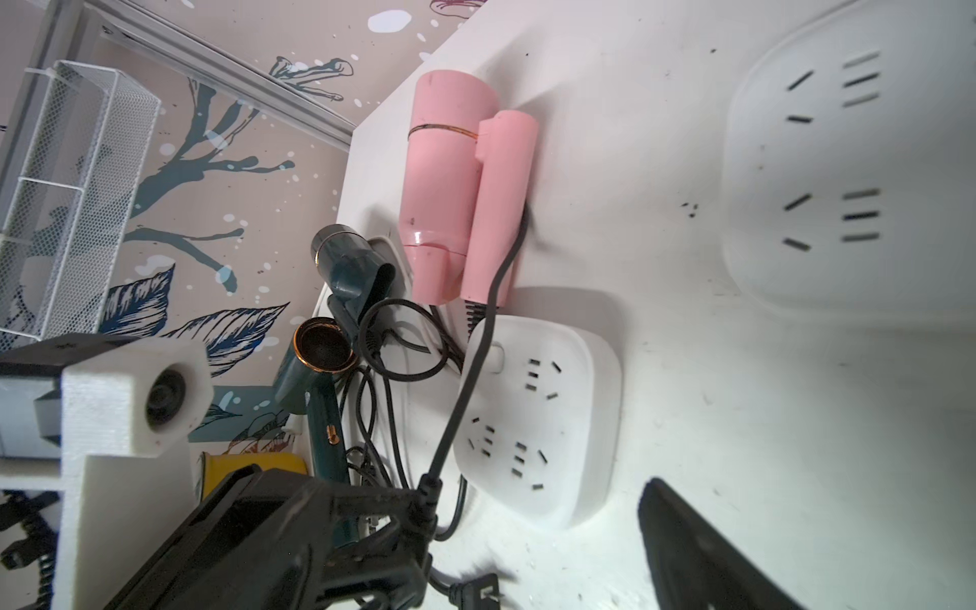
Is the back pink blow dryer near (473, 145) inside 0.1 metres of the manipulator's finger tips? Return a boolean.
False
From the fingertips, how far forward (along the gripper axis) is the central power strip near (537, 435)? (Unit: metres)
About 0.067 metres.
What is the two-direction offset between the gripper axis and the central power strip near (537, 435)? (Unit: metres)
Right 0.026 metres and down 0.049 metres.
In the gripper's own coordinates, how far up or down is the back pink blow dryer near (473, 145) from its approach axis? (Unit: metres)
Up 0.071 metres.
